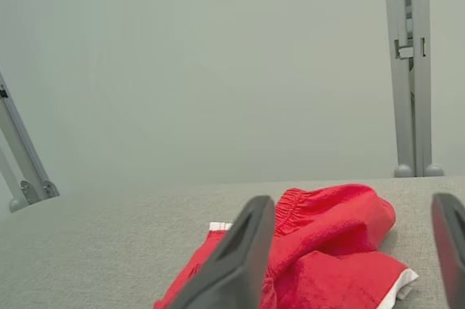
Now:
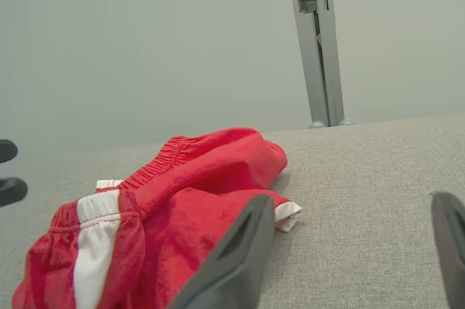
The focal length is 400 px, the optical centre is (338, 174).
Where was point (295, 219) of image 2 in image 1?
[411, 286]
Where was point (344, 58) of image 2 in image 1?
[436, 103]
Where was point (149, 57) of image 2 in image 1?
[248, 96]
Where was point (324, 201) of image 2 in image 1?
[437, 267]
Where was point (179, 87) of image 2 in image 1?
[273, 125]
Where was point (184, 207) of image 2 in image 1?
[312, 273]
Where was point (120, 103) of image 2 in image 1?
[217, 137]
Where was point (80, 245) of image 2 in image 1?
hidden
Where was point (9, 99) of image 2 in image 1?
[120, 128]
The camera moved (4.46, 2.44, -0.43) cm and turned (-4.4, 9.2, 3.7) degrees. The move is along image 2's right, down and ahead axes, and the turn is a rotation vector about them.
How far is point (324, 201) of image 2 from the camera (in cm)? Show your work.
Match in image 1: (437, 267)
Lens distortion: small
Without the rotation = (437, 267) rotated by (4.4, -9.2, -3.7) degrees = (375, 229)
Parallax in x = 375 - 324 = 51 px
Pixels from centre = 375 - 338 = 37 px
Depth = (focal length * move right - pixels from centre * move ahead) / parallax = (400 * 4.46 - 37 * (-0.43)) / 51 = (1784 - (-15.91)) / 51 = 1799.91 / 51 = 35.3 cm
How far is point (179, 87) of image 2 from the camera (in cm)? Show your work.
Match in image 1: (273, 125)
Lens distortion: small
Without the rotation = (273, 125) rotated by (4.4, -9.2, -3.7) degrees = (199, 97)
Parallax in x = 199 - 179 = 20 px
Pixels from centre = 199 - 338 = -139 px
Depth = (focal length * move right - pixels from centre * move ahead) / parallax = (400 * 4.46 - (-139) * (-0.43)) / 20 = (1784 - 59.77) / 20 = 1724.23 / 20 = 86.2 cm
